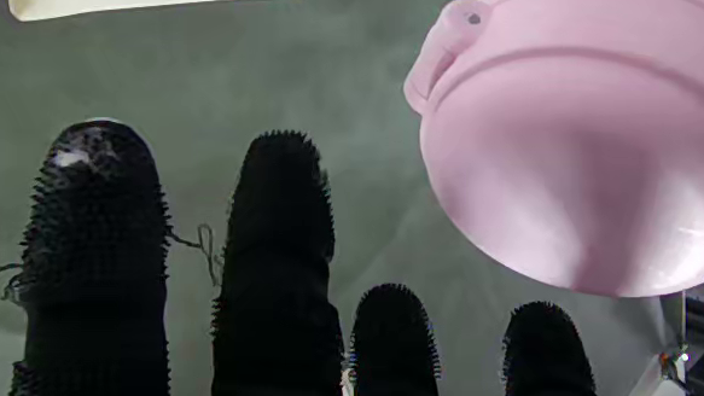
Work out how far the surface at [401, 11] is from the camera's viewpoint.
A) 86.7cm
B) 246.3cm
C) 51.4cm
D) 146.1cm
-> A) 86.7cm
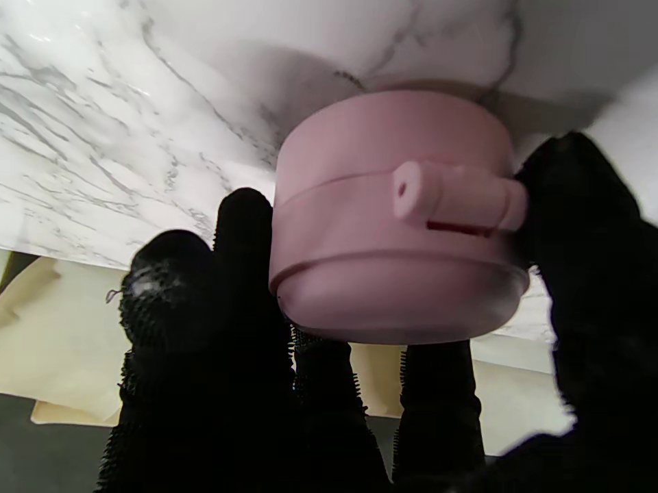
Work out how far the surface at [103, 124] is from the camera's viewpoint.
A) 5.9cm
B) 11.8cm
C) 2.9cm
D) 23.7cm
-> B) 11.8cm
